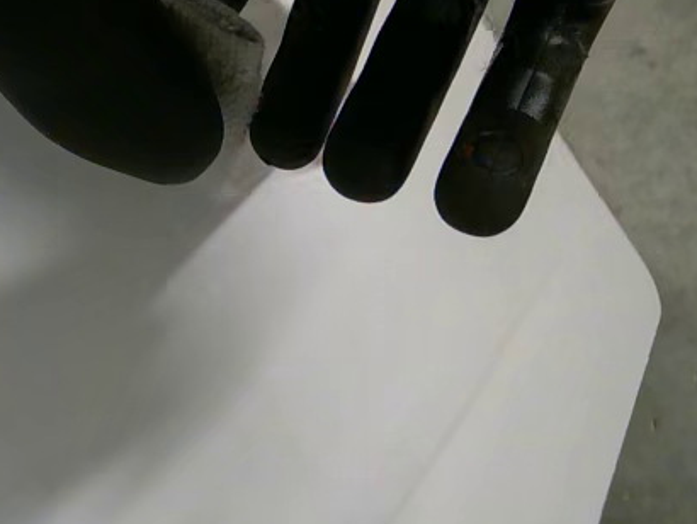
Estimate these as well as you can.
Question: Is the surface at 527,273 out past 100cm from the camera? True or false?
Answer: False.

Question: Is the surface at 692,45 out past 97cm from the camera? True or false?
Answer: False.

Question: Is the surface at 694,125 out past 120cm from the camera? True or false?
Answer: False.

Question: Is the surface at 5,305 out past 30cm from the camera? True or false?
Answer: False.

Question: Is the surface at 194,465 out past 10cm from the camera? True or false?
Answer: True.

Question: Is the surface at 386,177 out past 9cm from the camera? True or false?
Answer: True.

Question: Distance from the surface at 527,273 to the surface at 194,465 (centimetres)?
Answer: 34.2

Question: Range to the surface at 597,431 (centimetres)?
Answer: 53.1

